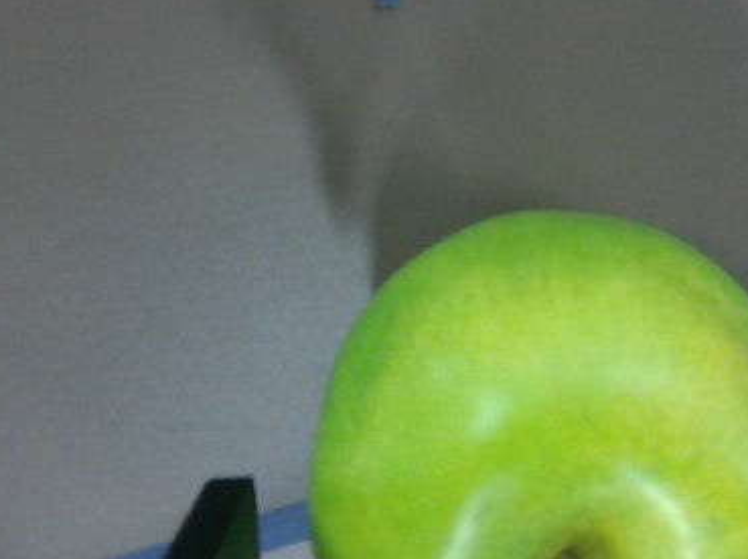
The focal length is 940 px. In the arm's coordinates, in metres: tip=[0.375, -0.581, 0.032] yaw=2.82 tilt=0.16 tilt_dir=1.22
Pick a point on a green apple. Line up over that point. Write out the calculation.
Green apple: pixel (570, 442)
Going straight down, the gripper lands at: (538, 495)
Gap right in the image: about 0.003 m
Gap up in the image: about 0.024 m
Image right, in the arm's axes = (cos(yaw), sin(yaw)) = (cos(2.82), sin(2.82)) = (-0.949, 0.316)
Image up, in the arm's axes = (-sin(yaw), cos(yaw)) = (-0.316, -0.949)
Move = gap right * image right + gap up * image up = 0.003 * (-0.949, 0.316) + 0.024 * (-0.316, -0.949) = (-0.010, -0.022) m
Target = tip + move = (0.375, -0.581) + (-0.010, -0.022) = (0.365, -0.603) m
Length of the move = sqrt((-0.010)^2 + (-0.022)^2) = 0.024 m
Lined up before the move (within 0.02 m)? 0.024 >= 0.02, so no
